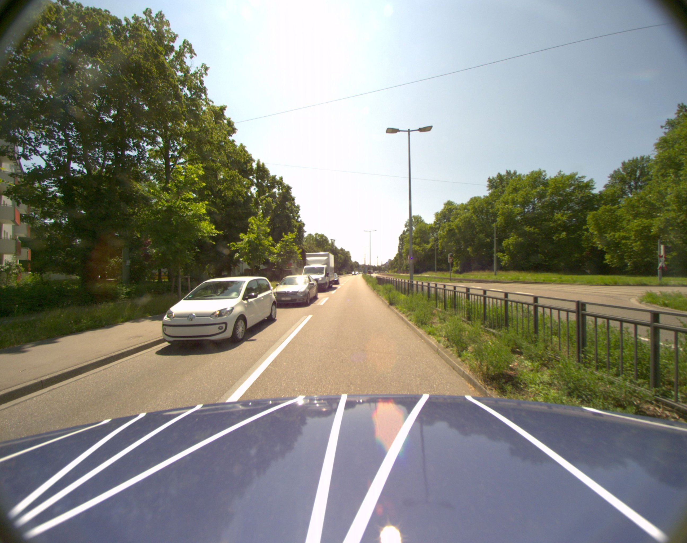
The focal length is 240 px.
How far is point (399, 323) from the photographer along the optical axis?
24.5ft

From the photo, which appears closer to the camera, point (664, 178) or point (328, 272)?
point (328, 272)

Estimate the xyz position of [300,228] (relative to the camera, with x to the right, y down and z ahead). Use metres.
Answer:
(-7.17, -7.36, 39.16)

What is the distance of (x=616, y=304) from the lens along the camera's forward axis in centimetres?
1093

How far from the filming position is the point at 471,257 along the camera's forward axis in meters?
64.3

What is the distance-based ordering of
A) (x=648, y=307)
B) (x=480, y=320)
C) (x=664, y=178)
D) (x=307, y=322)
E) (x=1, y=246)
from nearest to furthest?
(x=480, y=320)
(x=307, y=322)
(x=648, y=307)
(x=1, y=246)
(x=664, y=178)

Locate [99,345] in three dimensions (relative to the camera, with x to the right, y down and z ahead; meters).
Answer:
(-5.54, 1.61, 5.45)

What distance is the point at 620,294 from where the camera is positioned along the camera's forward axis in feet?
45.8

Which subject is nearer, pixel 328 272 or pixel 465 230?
pixel 328 272

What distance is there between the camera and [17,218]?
19.7 meters

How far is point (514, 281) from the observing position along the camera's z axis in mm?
29423

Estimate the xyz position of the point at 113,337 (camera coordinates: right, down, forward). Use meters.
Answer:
(-5.88, 1.60, 6.13)

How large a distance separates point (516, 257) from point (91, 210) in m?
66.6

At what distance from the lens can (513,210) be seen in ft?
177

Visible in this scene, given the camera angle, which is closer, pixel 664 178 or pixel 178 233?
pixel 178 233

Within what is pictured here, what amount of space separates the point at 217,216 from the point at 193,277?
24.2 ft

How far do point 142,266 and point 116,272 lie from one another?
1564 mm

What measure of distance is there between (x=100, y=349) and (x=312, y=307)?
7.30m

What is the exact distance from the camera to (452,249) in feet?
216

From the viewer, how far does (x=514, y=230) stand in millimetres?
52239

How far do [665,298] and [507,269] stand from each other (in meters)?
49.3

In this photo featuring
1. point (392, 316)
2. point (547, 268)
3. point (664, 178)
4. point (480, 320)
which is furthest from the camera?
point (547, 268)

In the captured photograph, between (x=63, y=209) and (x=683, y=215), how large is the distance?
53.4 m
